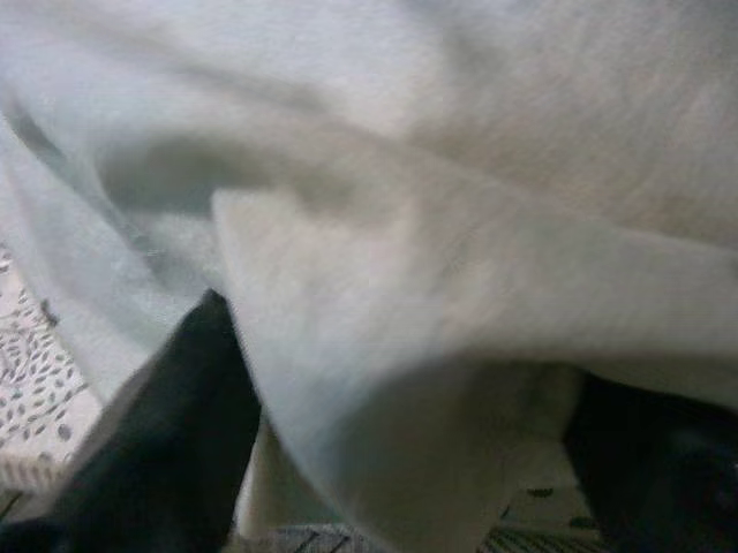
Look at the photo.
Input: please estimate depth for the spot at <533, 74>
A. 0.299 metres
B. 0.179 metres
C. 0.064 metres
D. 0.107 metres
Output: C.
Input: Of the spot at <21, 455> and the spot at <163, 362>, which is a longer way from the camera?
A. the spot at <21, 455>
B. the spot at <163, 362>
Output: A.
Input: Is the spot at <351, 499> less than 0.1 metres out from the lens?
A. Yes
B. No
Output: A.
Input: Tell me the distance from the viewpoint to the spot at <559, 73>.
A. 0.038 metres
B. 0.065 metres
Output: B.
Input: I want to know how far the spot at <291, 69> is from the camera.
A. 0.069 metres
B. 0.040 metres
C. 0.023 metres
Output: A.
